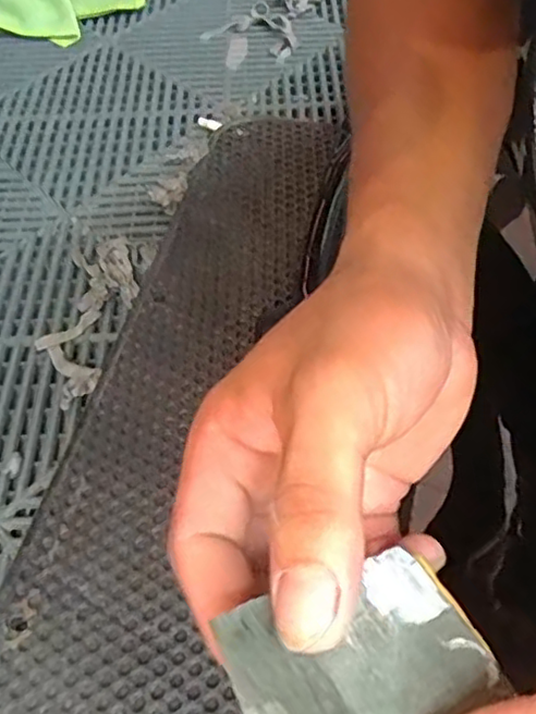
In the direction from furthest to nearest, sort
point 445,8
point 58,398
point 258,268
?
point 258,268 > point 58,398 > point 445,8

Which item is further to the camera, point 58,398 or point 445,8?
point 58,398

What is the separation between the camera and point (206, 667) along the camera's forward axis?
1.213 feet

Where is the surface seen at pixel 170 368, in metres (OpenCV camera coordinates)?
(-0.068, 0.007, 0.469)

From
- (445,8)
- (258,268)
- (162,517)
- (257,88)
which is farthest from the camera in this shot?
(257,88)

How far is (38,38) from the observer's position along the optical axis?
72.0cm

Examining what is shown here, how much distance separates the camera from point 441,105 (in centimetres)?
26.7

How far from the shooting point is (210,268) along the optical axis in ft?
1.72

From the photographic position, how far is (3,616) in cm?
38.4

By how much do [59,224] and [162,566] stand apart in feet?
1.05

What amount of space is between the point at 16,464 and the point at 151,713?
0.573 feet

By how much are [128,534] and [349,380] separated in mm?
276

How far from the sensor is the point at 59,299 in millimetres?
530

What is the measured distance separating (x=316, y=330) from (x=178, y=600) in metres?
0.25

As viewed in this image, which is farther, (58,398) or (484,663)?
(58,398)

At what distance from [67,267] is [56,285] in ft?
0.07

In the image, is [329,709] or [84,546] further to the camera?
[84,546]

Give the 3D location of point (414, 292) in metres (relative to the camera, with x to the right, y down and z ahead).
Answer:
(0.043, -0.019, 0.198)

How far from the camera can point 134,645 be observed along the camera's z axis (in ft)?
1.24

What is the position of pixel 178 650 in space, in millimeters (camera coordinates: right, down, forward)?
(-49, 156, 375)

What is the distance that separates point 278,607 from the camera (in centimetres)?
16.5

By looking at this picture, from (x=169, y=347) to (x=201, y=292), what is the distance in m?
0.06

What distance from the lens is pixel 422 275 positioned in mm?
207
